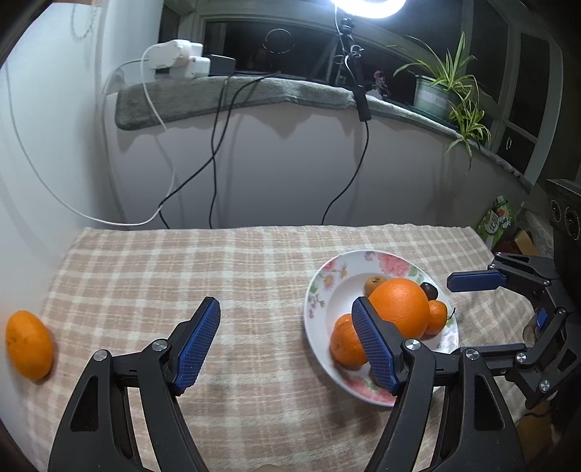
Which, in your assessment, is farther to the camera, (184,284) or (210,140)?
(210,140)

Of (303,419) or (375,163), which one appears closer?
(303,419)

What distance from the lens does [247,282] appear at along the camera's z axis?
0.787 ft

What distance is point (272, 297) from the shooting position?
9.09 inches

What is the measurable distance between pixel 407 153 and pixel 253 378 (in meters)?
0.515

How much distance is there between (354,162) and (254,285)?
33.9cm

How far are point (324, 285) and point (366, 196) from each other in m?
0.354

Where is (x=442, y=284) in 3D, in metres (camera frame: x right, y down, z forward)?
(0.236, 0.065, 0.272)

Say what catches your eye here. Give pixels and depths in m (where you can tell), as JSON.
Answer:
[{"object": "checked cloth", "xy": [217, 283], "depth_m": 0.231}, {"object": "counter", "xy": [254, 261], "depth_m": 0.264}, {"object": "lone orange", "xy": [28, 344]}]

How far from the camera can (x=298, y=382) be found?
166 millimetres

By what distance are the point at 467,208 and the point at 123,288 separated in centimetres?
93.7

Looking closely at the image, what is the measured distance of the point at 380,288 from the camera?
187 mm

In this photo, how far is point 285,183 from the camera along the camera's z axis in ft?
1.460

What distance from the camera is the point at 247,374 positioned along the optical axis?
6.55 inches

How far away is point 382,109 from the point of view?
1.149 feet

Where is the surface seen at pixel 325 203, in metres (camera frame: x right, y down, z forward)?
(0.089, -0.086, 0.496)

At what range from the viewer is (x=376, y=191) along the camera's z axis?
0.494 metres
